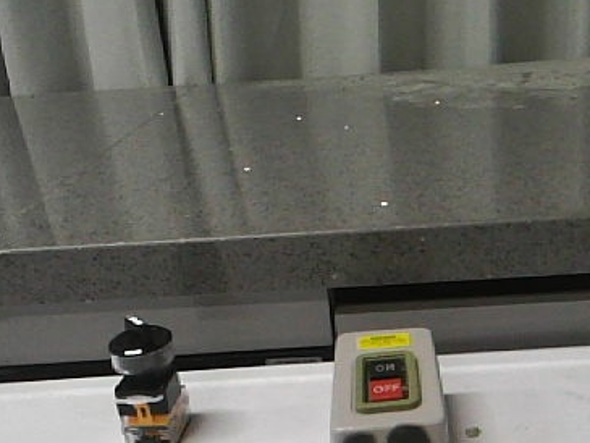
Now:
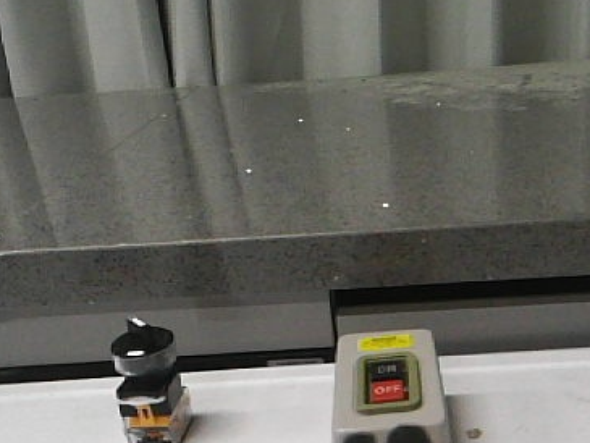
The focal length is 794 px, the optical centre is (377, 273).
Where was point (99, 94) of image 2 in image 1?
[97, 93]
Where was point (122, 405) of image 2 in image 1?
[119, 404]
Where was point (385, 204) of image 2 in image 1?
[384, 202]
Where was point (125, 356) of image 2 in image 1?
[123, 355]
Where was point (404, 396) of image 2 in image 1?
[403, 395]
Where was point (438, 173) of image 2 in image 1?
[437, 171]
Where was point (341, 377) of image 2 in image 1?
[340, 376]
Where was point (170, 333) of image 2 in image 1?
[168, 332]
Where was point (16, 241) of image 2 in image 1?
[14, 240]
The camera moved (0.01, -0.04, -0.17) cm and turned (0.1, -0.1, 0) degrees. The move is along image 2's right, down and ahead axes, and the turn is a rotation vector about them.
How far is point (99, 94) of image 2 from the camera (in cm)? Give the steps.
In image 1: (97, 93)
Lens distortion: small
With the camera's turn undone = (97, 93) rotated by (-0.1, 0.1, 0) degrees = (99, 95)
Disparity in y = 95 − 94 = 1 px, too small to triangulate
Estimated depth ≈ 103.7 cm
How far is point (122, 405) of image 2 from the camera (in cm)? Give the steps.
In image 1: (119, 404)
Lens distortion: small
With the camera's turn undone = (119, 404) rotated by (-0.1, 0.1, 0) degrees = (120, 405)
Disparity in x = 120 − 122 = -2 px, too small to triangulate
Estimated depth ≈ 44.2 cm
